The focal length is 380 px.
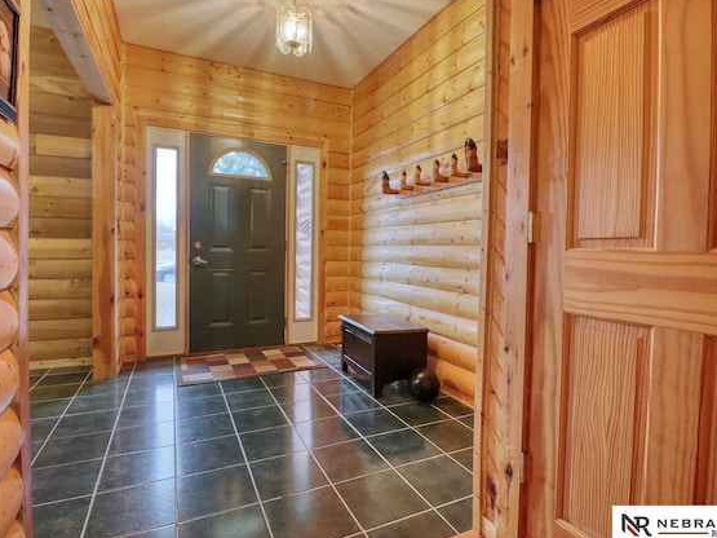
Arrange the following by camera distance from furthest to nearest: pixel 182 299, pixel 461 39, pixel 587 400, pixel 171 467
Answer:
pixel 182 299
pixel 461 39
pixel 171 467
pixel 587 400

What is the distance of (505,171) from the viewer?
1279mm

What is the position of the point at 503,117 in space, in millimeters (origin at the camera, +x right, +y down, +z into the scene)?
(475, -500, 1281)

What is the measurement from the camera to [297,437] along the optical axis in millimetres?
2084

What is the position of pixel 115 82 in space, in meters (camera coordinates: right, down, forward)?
(-1.88, -1.44, 2.92)

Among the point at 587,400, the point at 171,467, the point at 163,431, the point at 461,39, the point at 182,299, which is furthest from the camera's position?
the point at 182,299

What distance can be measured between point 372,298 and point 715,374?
3.09m

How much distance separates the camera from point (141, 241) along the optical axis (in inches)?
133

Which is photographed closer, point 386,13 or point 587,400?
point 587,400

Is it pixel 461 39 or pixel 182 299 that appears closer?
pixel 461 39

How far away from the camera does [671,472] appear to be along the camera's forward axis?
911 mm

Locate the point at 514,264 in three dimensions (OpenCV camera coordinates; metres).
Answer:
(0.49, -0.01, 1.23)

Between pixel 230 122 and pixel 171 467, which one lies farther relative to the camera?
pixel 230 122

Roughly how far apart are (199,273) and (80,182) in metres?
1.21

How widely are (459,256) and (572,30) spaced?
1756 mm

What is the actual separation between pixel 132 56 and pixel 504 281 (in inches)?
146

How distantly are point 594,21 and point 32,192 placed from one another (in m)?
3.83

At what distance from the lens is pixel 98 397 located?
256 centimetres

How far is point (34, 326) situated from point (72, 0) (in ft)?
8.57

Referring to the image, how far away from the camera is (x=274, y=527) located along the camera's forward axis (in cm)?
141

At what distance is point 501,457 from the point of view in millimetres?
1297

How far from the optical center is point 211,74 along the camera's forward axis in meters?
3.62

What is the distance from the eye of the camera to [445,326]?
2875mm
